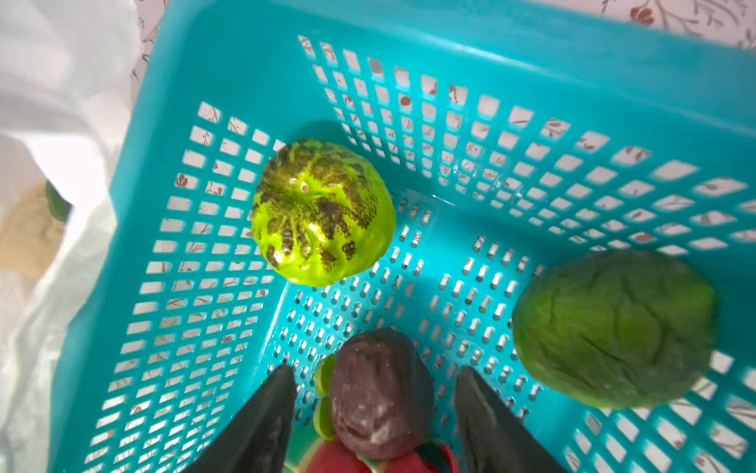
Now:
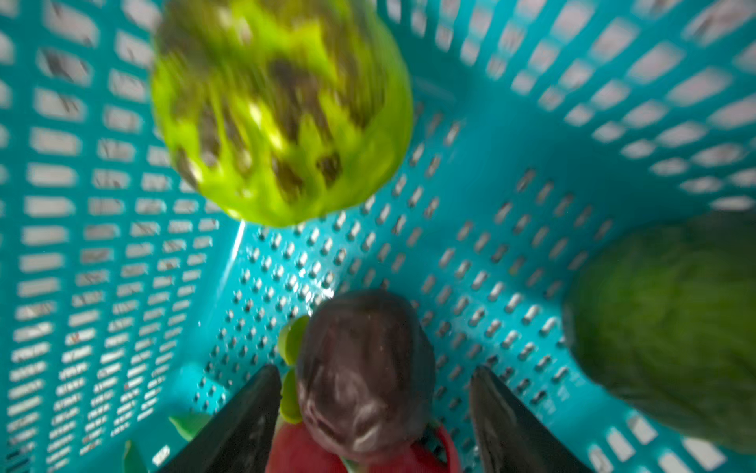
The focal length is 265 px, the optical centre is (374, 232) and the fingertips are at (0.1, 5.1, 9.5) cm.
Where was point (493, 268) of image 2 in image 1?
[468, 308]
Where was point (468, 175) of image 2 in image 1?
[445, 245]
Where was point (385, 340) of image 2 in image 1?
[390, 359]
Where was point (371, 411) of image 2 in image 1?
[383, 410]
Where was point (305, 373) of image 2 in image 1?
[336, 393]
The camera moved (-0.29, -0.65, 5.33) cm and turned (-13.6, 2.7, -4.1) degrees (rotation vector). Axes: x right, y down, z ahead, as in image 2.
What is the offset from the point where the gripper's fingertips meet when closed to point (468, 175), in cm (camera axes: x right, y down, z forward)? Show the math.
In image 1: (445, 245)
Lens distortion: small
Without the rotation = (445, 245) rotated by (13.6, -2.7, 4.1) degrees = (434, 186)
Parallax in x = 434 - 468 = -34 px
Pixels from centre = 434 - 374 = 60 px
Depth = (focal length * move right - pixels from centre * move ahead) / parallax = (265 * (-0.29) - 60 * 5.33) / (-34) = (-76.85 - 319.8) / (-34) = -396.65 / (-34) = 11.7 cm
Right of the camera = (x - centre x) * depth / focal length = (468 - 374) * 11.7 / 265 = 4.2 cm
Down from the camera = (y - centre y) * depth / focal length = (175 - 232) * 11.7 / 265 = -2.5 cm
From the fingertips = (right, down, depth) - fingertips = (4.2, -2.5, 11.7) - (0.1, 5.1, 9.5) = (4.1, -7.6, 2.2) cm
Would the fingertips close on that exact spot? no
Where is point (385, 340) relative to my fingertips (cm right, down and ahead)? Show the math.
In image 1: (390, 359)
Lens distortion: small
Without the rotation = (390, 359) rotated by (13.6, -2.7, 4.1) degrees = (370, 289)
Parallax in y = 289 - 340 = -51 px
Pixels from centre = 289 - 232 = 57 px
Depth = (focal length * move down - pixels from centre * move ahead) / parallax = (265 * (-0.65) - 57 * 5.33) / (-51) = (-172.25 - 303.81) / (-51) = -476.06 / (-51) = 9.3 cm
Right of the camera ≈ 0.4 cm
Down from the camera ≈ 3.5 cm
From the fingertips = (right, down, depth) - fingertips = (0.4, 3.5, 9.3) - (0.1, 5.1, 9.5) = (0.3, -1.6, -0.2) cm
Would the fingertips close on that exact spot? maybe
